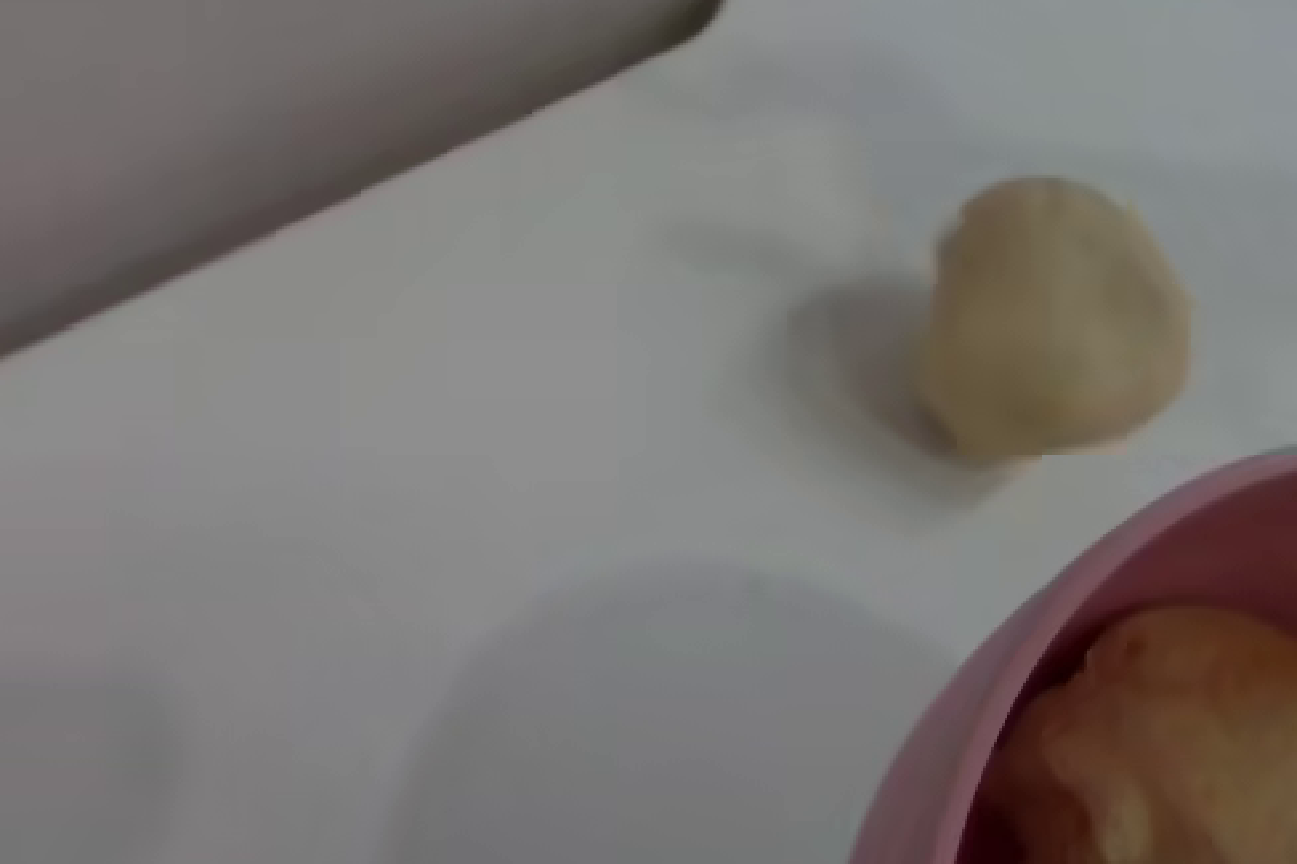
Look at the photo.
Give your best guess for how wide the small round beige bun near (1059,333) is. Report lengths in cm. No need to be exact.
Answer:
5 centimetres.
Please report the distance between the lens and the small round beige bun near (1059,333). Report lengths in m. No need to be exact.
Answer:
0.34 metres.
